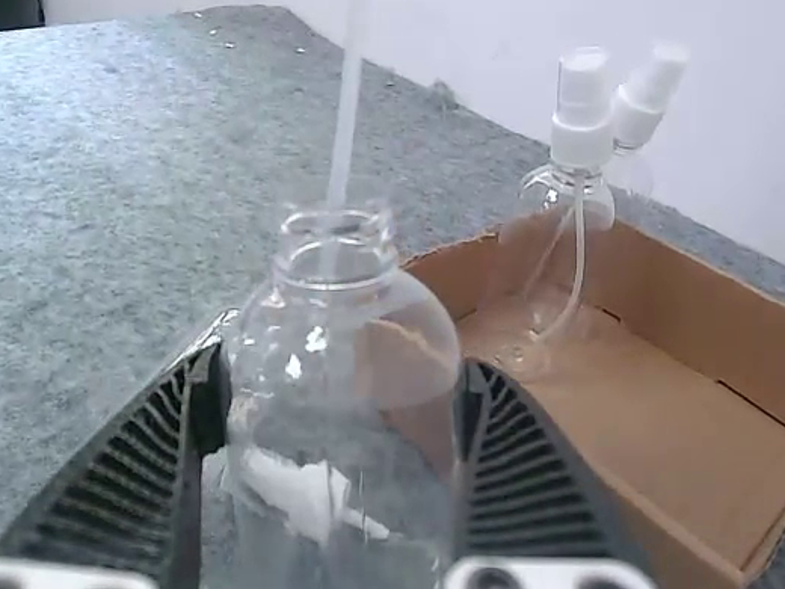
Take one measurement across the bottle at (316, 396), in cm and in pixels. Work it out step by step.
Real size ≈ 3.8 cm
Edges: (233, 393), (453, 401)
Apparent size = √((453 − 233)² + (401 − 393)²) = 220 px
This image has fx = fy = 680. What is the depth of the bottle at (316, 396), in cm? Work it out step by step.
Distance = focal length × real size / apparent size = 680 × 3.8 / 220 = 11.7 cm
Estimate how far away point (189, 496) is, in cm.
9.7
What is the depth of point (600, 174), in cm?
27.2
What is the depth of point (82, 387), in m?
0.281
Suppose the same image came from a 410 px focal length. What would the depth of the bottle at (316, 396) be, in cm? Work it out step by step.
Distance = focal length × real size / apparent size = 410 × 3.8 / 220 = 7.1 cm
